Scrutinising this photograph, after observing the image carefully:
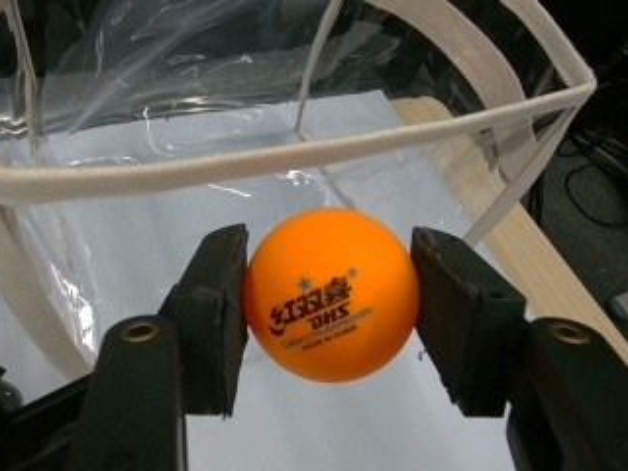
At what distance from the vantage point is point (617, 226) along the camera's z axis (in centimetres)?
146.5

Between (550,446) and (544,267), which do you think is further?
(544,267)

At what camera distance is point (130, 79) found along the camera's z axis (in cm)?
30.8

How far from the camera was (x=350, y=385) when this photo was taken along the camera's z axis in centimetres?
30.9

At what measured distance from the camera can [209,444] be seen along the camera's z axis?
0.871 ft

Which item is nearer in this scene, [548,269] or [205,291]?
[205,291]

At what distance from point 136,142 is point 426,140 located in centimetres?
29.8

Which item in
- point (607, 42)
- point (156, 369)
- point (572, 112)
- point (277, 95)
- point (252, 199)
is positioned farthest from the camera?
point (607, 42)

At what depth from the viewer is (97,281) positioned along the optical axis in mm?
301

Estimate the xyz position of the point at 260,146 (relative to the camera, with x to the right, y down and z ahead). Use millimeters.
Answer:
(-51, -84, 402)

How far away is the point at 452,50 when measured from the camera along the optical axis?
0.28 metres

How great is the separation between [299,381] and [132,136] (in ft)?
0.83

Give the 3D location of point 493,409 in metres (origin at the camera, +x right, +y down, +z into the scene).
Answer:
(0.031, 0.030, 0.076)

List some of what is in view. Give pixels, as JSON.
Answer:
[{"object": "orange ball", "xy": [330, 295]}]

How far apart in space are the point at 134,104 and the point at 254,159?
0.29 meters

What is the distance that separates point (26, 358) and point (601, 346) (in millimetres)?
308

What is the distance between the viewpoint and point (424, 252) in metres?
0.09

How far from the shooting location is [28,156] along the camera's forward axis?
32.0 centimetres
